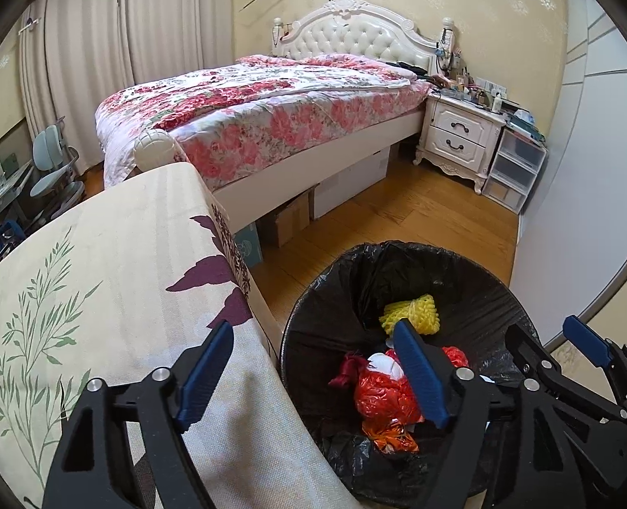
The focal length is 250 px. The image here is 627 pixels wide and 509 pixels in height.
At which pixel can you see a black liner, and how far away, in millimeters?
(458, 276), 274 millimeters

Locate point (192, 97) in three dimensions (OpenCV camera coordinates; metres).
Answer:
(-0.342, -0.444, 0.557)

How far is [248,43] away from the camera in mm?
2270

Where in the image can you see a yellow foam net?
(420, 315)

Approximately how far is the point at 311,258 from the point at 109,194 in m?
0.83

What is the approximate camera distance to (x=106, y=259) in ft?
0.55

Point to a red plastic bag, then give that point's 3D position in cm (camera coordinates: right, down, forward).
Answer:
(383, 396), at (6.6, 13.2, 20.5)

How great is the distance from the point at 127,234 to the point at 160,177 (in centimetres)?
10.8

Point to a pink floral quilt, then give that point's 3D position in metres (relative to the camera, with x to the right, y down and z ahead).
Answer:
[264,108], at (-0.133, -0.399, 0.602)

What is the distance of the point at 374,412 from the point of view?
0.20 m

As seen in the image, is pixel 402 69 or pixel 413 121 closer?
pixel 402 69

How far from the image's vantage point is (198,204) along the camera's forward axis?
0.739 ft

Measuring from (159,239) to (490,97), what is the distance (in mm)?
2042

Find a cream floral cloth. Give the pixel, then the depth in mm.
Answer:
(108, 280), 153 mm

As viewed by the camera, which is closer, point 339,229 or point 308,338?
point 308,338

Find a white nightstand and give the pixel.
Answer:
(458, 132)

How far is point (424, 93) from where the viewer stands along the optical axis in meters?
1.23

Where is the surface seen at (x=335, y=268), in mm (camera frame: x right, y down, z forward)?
(22, 14, 254)

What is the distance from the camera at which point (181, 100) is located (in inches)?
22.72

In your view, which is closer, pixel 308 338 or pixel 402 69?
pixel 308 338

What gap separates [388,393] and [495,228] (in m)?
1.43

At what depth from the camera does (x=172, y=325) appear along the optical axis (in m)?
0.14

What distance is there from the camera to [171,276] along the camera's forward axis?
161mm
